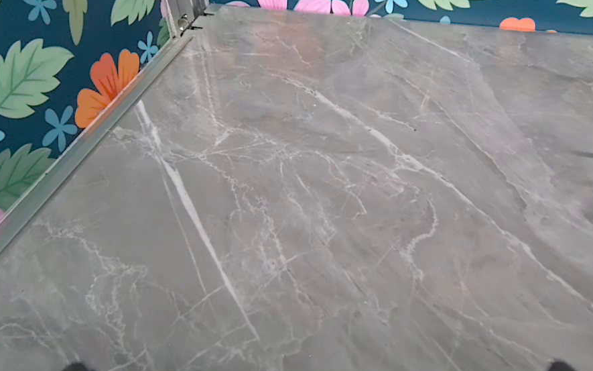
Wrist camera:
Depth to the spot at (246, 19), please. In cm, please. approx. 44.1 cm
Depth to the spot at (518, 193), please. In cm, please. approx. 25.4 cm
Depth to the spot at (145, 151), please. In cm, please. approx. 30.8 cm
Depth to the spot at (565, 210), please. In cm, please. approx. 24.4 cm
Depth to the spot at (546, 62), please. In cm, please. approx. 34.3 cm
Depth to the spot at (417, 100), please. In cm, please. approx. 32.4 cm
